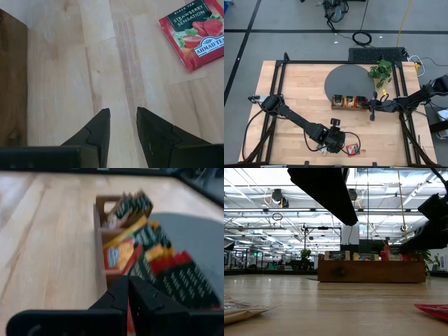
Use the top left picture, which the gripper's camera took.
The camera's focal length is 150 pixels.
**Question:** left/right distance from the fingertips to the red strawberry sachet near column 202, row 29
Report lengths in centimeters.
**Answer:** right by 9.7 centimetres

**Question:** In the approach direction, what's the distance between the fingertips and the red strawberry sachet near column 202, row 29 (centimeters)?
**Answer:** about 8.4 centimetres

